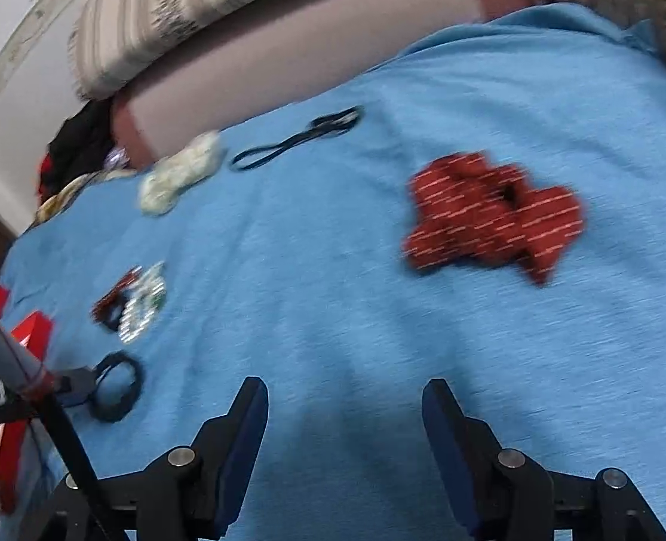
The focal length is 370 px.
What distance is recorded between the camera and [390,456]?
146mm

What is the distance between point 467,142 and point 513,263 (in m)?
0.122

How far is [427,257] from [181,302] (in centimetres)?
20.4

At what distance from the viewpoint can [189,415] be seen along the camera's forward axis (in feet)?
0.691

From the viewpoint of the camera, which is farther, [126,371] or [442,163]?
[126,371]

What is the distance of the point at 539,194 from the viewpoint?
17.0cm

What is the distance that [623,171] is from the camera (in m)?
0.181

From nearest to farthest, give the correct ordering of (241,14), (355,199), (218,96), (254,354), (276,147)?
(254,354), (355,199), (276,147), (241,14), (218,96)

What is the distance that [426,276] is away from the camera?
20.5 centimetres

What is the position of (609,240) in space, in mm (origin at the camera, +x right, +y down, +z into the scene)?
(151, -19, 159)

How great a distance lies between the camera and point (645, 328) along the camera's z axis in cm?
12.2

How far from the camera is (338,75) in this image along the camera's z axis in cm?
52.9

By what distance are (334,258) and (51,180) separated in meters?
0.964

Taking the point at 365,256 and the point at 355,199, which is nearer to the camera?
the point at 365,256

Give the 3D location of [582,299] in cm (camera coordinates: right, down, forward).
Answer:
(12.2, 1.3, 15.0)

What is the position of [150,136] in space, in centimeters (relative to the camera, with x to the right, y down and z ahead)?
(-34.6, -25.7, 60.3)

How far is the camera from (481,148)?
0.818 feet

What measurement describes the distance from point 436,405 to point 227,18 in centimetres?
62.6

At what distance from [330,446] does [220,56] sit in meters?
0.593

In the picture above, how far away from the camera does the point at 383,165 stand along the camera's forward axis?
0.289m

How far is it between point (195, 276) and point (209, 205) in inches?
4.06

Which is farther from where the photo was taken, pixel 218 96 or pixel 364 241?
pixel 218 96

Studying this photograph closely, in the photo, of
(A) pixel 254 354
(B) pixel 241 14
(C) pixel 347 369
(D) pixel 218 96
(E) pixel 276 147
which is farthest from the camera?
(D) pixel 218 96
